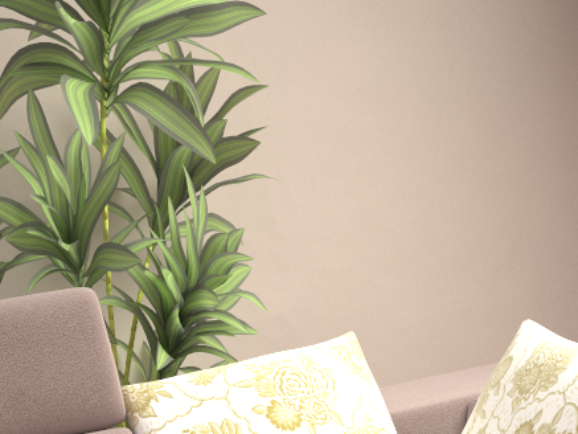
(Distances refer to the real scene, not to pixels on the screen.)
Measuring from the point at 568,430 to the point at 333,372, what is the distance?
1.85 feet

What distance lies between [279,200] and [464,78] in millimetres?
621

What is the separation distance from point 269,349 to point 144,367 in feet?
1.16

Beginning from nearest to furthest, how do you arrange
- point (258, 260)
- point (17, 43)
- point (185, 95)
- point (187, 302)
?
point (187, 302) → point (185, 95) → point (17, 43) → point (258, 260)

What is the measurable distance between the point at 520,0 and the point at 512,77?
0.63 ft

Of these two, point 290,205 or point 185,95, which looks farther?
point 290,205

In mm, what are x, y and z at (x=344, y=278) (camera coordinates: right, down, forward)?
(154, 166, 3446)

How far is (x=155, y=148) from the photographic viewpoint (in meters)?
2.95

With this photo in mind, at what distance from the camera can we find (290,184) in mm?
3388

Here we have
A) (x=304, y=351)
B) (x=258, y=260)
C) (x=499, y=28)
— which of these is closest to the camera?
(x=304, y=351)

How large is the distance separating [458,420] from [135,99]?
2.99 feet

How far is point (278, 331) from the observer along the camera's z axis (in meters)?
3.38

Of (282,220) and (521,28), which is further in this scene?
(521,28)

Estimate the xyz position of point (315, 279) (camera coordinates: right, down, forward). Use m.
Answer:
(0.07, 0.17, 3.42)

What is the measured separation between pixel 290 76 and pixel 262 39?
4.4 inches

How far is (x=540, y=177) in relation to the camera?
3.65 metres

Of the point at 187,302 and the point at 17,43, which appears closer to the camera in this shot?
the point at 187,302

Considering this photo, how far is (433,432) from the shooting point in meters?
2.51

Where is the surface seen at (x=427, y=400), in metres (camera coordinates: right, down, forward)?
(0.30, 0.37, 2.57)

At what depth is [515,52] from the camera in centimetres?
361

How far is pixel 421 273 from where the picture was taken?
3.53 metres

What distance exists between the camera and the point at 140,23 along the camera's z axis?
2.67 metres

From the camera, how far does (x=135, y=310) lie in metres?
2.74
